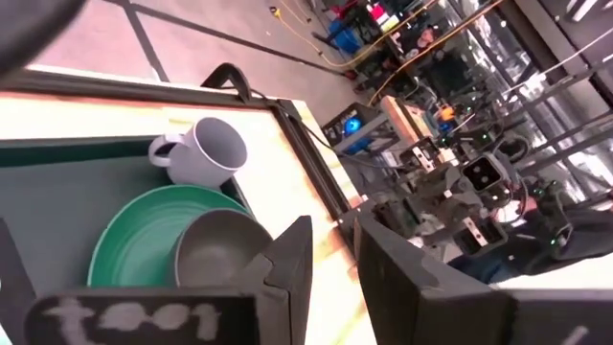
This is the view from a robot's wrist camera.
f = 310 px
lateral offset of the mug seen at <203, 161> from the gripper fingers? Reply in plain English. It comes to 14.8cm to the left.
How far does the hand have to reach forward to get level with the mug seen at <203, 161>? Reply in plain English. 28.8cm forward.
